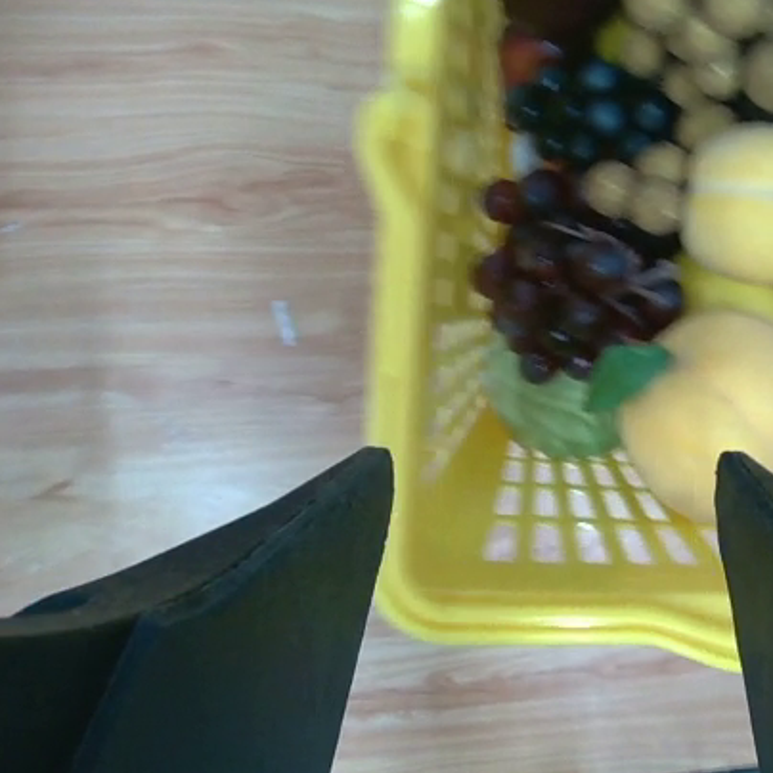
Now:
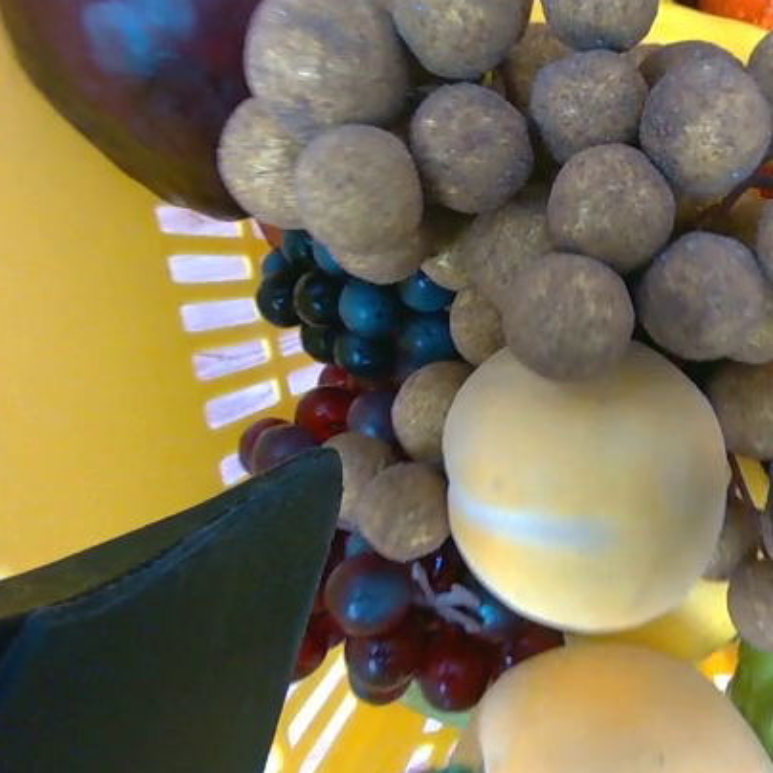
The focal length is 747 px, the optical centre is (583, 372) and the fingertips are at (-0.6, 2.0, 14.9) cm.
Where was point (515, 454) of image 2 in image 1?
[763, 156]
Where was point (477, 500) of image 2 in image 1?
[733, 179]
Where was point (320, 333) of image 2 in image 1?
[559, 132]
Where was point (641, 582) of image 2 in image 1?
out of view
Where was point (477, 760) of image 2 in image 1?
[670, 348]
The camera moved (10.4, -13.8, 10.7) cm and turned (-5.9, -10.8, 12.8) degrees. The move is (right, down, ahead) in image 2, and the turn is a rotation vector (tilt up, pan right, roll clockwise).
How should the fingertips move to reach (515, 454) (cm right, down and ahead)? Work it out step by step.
Match in image 1: (763, 156)
Lens distortion: small
Corrected for the turn = (763, 156) rotated by (5.9, 10.8, -12.8) degrees = (862, -2)
Shift in y = -2 - 454 = -456 px
Pixels from centre = -2 - 372 = -374 px
Depth = (focal length · move down - pixels from centre · move ahead) / shift = (747 · (-13.8) - (-374) · 10.7) / (-456) = (-10308.6 - (-4001.8)) / (-456) = -6306.8 / (-456) = 13.8 cm
Right of the camera = (x - centre x) · depth / focal length = (515 - 583) · 13.8 / 747 = -1.3 cm
Down from the camera = (y - centre y) · depth / focal length = (454 - 372) · 13.8 / 747 = 1.5 cm
From the fingertips = (right, down, depth) - fingertips = (-1.3, 1.5, 13.8) - (-0.6, 2.0, 14.9) = (-0.7, -0.5, -1.1) cm
Between the fingers? maybe
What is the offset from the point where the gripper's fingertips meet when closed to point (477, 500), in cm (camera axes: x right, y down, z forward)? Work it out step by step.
Match in image 1: (733, 179)
Lens distortion: small
Corrected for the turn = (733, 179) rotated by (5.9, 10.8, -12.8) degrees = (833, 34)
Shift in y = 34 - 500 = -466 px
Pixels from centre = 34 - 372 = -338 px
Depth = (focal length · move down - pixels from centre · move ahead) / shift = (747 · (-13.8) - (-338) · 10.7) / (-466) = (-10308.6 - (-3616.6)) / (-466) = -6692 / (-466) = 14.4 cm
Right of the camera = (x - centre x) · depth / focal length = (477 - 583) · 14.4 / 747 = -2.0 cm
Down from the camera = (y - centre y) · depth / focal length = (500 - 372) · 14.4 / 747 = 2.5 cm
From the fingertips = (right, down, depth) - fingertips = (-2.0, 2.5, 14.4) - (-0.6, 2.0, 14.9) = (-1.4, 0.5, -0.5) cm
Between the fingers? yes
